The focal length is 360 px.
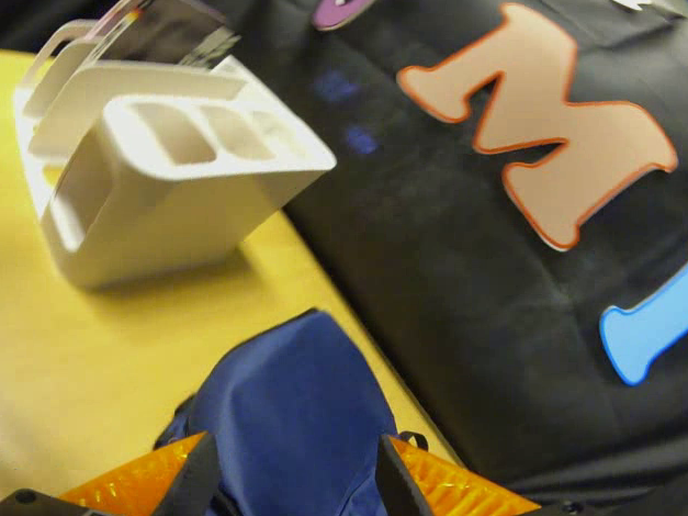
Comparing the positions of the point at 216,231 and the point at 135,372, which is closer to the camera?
the point at 135,372

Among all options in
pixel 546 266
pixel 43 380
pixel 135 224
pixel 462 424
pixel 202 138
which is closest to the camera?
pixel 43 380

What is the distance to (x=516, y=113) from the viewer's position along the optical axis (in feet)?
1.446

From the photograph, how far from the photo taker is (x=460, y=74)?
1.499ft

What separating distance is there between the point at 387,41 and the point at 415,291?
49.1 cm

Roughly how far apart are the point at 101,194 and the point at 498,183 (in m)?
0.480

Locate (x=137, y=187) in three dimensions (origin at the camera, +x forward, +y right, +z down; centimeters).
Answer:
(17.7, -11.8, -5.0)

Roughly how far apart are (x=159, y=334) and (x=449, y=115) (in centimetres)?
49.6

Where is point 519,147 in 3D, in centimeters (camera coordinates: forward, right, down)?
(44.9, 25.6, -18.7)

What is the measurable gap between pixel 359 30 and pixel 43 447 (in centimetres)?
74.6

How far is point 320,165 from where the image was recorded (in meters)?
0.343

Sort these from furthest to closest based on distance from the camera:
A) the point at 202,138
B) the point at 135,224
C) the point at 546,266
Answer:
the point at 546,266 > the point at 202,138 > the point at 135,224

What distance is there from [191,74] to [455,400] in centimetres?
69.4

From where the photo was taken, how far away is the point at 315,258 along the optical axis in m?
0.671

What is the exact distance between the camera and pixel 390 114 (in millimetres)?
523

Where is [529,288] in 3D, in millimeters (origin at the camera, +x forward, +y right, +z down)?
(472, 275, 43)

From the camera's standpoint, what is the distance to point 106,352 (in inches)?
7.93

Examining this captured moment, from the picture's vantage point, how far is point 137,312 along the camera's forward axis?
0.830 ft

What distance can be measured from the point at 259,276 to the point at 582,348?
50.2cm

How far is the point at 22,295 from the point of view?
0.169 metres

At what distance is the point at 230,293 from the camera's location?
0.382 metres

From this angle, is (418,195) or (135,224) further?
(418,195)
